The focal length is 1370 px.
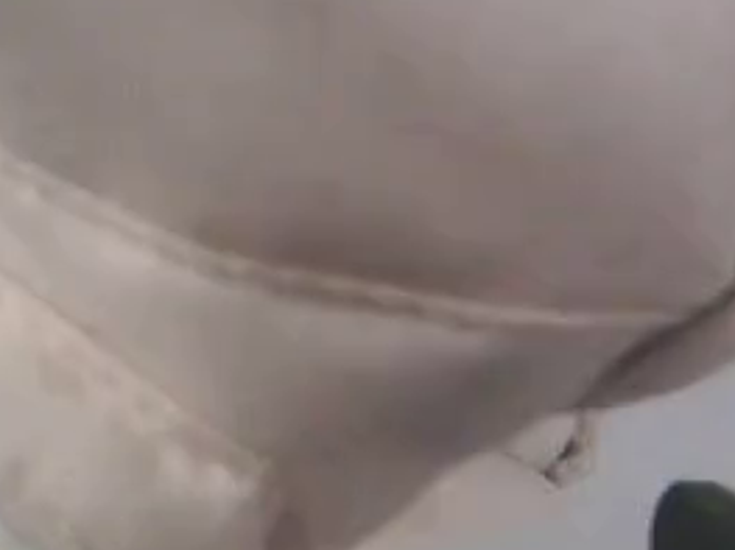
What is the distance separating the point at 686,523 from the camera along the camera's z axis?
0.11 meters

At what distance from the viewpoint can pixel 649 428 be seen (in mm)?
318

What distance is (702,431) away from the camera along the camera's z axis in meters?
0.32

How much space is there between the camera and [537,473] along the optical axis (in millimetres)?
304
